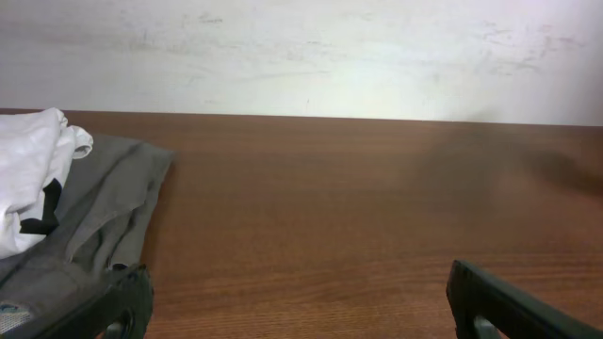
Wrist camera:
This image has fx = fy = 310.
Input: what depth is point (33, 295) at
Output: About 21.1 cm
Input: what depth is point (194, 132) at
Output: About 52.7 cm
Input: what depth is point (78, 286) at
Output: About 23.3 cm
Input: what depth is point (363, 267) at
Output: About 31.6 cm
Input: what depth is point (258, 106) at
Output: About 60.9 cm
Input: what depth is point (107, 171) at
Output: About 34.1 cm
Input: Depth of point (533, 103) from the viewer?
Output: About 70.3 cm
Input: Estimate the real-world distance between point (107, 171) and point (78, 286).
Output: About 14.7 cm
